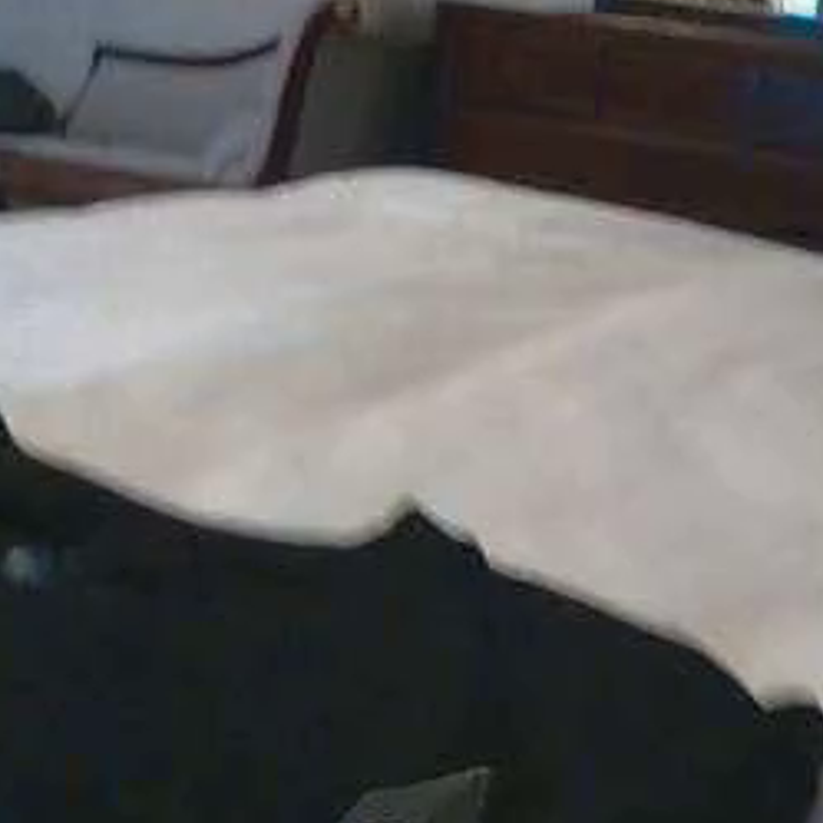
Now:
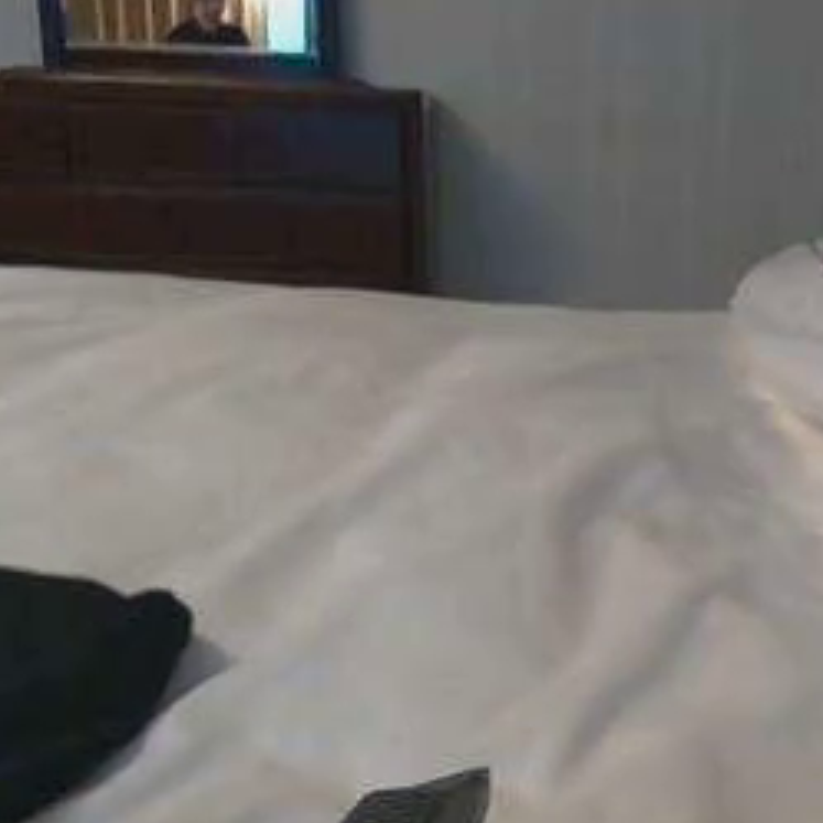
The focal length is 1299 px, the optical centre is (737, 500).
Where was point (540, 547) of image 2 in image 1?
out of view
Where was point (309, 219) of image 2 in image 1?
[814, 188]
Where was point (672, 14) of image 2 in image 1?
out of view
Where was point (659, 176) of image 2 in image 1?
out of view
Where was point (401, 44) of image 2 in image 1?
out of view
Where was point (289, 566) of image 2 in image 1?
out of view
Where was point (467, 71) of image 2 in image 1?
out of view
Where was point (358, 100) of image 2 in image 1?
out of view
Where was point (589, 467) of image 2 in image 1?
out of view
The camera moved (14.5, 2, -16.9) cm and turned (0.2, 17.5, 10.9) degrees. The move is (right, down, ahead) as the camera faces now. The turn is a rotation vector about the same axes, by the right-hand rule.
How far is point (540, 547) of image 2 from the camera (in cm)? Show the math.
In image 1: out of view, so can't triangulate
Estimated depth ≈ 60.1 cm
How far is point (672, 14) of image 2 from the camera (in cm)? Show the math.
In image 1: out of view, so can't triangulate
Estimated depth ≈ 330.7 cm
